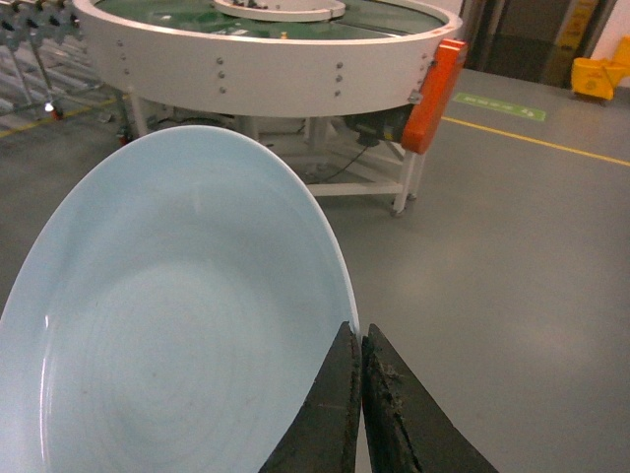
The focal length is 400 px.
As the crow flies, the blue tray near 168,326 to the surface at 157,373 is 1.8 centimeters.
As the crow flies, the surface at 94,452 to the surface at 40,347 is 5.4 centimeters.
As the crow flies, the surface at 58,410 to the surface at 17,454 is 1.9 centimeters.
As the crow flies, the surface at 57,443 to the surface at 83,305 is 5.5 centimeters.
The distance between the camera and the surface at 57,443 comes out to 15.6 centimeters.
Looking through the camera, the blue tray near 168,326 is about 15.8 centimeters away.
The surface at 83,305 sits 17.4 centimeters from the camera.
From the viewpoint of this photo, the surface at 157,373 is 15.4 centimeters away.
